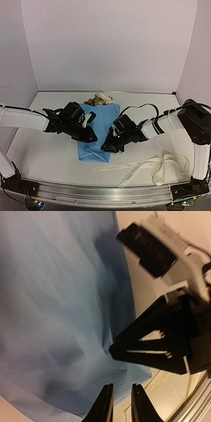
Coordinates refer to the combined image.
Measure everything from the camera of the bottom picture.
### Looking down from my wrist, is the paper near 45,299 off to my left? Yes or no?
yes

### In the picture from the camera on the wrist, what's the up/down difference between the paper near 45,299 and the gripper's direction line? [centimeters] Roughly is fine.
Move 4 cm up.

